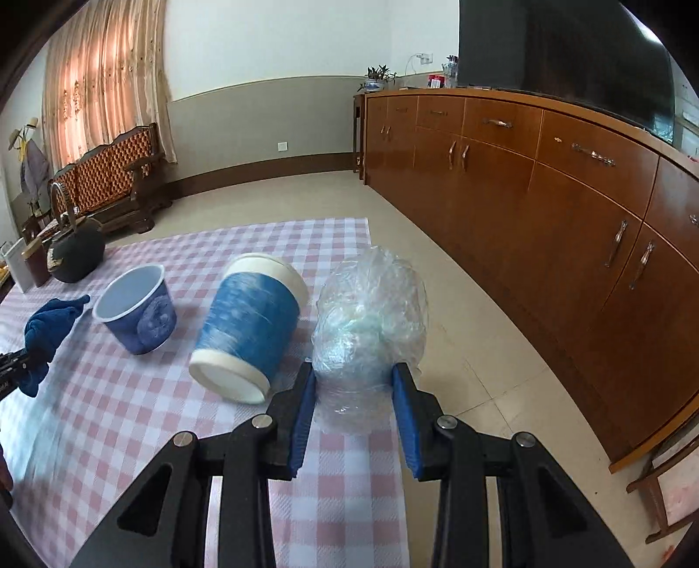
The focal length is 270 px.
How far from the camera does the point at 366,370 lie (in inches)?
4.25

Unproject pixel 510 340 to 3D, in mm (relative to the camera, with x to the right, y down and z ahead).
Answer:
(536, 134, 790)

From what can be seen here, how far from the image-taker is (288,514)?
4.24 inches

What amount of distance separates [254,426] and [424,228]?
4.577 feet

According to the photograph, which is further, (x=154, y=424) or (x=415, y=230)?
(x=415, y=230)

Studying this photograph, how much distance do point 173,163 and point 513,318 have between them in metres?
2.805

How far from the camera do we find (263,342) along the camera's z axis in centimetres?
14.4

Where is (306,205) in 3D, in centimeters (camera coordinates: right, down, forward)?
(-30.0, -62.6, 166.9)

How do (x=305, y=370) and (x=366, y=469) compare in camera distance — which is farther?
(x=366, y=469)

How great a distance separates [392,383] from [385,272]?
0.054m

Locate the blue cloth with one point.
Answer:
(48, 328)

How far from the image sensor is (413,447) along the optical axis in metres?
0.068

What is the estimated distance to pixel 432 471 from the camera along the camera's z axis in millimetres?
61

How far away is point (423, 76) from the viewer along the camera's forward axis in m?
1.398

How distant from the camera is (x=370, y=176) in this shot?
6.269 ft

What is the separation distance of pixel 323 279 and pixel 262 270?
0.106 meters

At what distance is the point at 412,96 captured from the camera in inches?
41.70

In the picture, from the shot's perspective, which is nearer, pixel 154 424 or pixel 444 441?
pixel 444 441

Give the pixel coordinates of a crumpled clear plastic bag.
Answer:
[371, 315]
